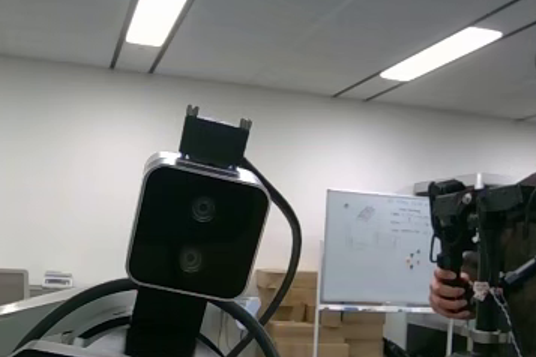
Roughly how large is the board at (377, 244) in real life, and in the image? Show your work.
Physical span ≈ 90.2 cm
Edge pixels: (374, 302), (381, 194)
Apparent span = sqrt((381 - 374)^2 + (302 - 194)^2) = 108 px
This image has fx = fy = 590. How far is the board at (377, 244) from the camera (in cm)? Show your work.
Depth = focal length * physical span / apparent span = 590 * 90.2 / 108 = 492.8 cm
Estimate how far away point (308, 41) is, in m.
4.62
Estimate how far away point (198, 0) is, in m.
4.04
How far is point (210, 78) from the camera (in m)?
5.63
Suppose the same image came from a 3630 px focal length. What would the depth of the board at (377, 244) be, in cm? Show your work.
Depth = focal length * physical span / apparent span = 3630 * 90.2 / 108 = 3031.7 cm
